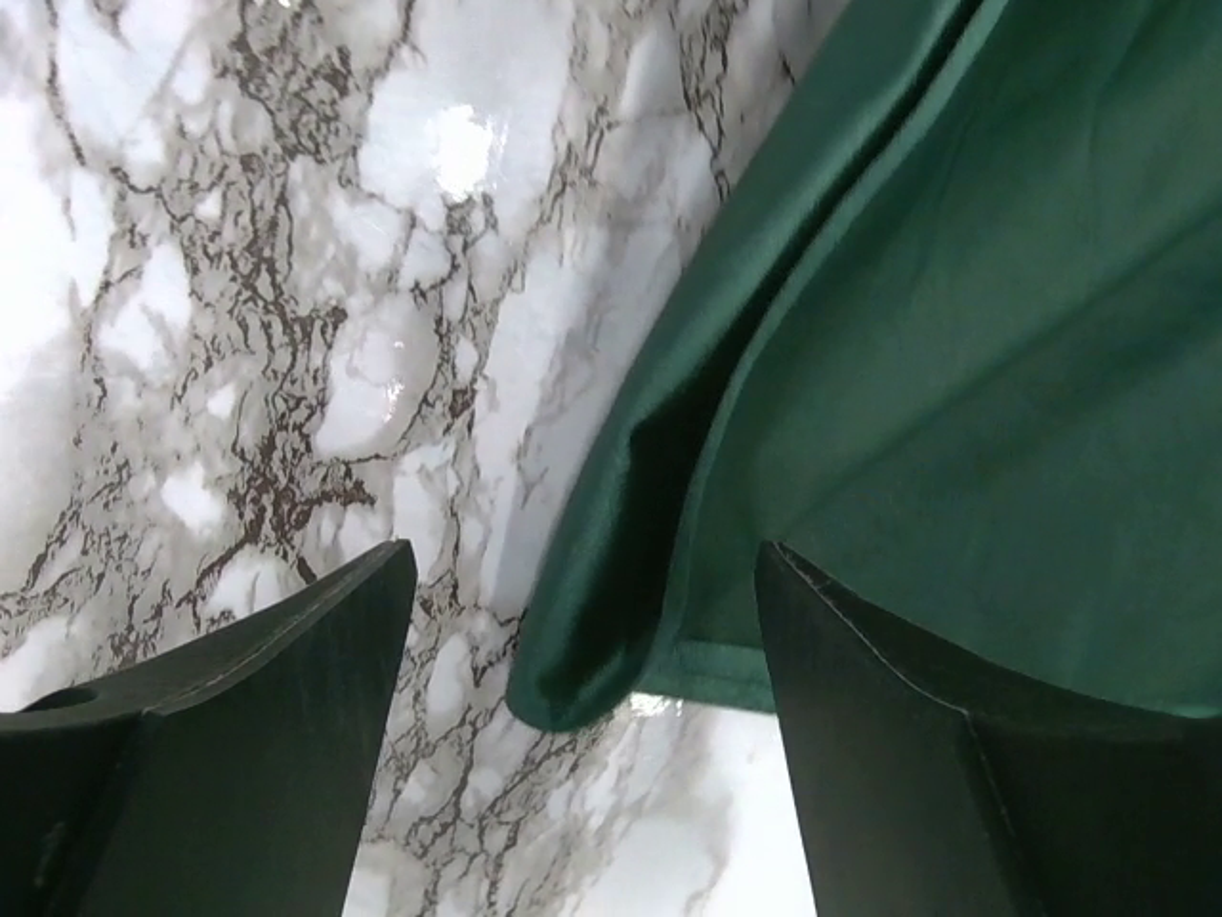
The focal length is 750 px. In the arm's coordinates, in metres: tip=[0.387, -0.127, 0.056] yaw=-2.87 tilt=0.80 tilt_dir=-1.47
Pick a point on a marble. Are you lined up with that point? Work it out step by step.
Marble: pixel (340, 256)
Spot straight below the gripper: (573, 543)
Offset right in the image ≈ -0.049 m
Offset up in the image ≈ 0.065 m
Image right, in the arm's axes = (cos(yaw), sin(yaw)) = (cos(-2.87), sin(-2.87)) = (-0.963, -0.268)
Image up, in the arm's axes = (-sin(yaw), cos(yaw)) = (0.268, -0.963)
Move = offset right * image right + offset up * image up = -0.049 * (-0.963, -0.268) + 0.065 * (0.268, -0.963) = (0.065, -0.049) m
Target = tip + move = (0.387, -0.127) + (0.065, -0.049) = (0.452, -0.176) m
Length of the move = sqrt(0.065^2 + (-0.049)^2) = 0.081 m
Lined up (within 0.02 m)? 0.081 >= 0.02, so no
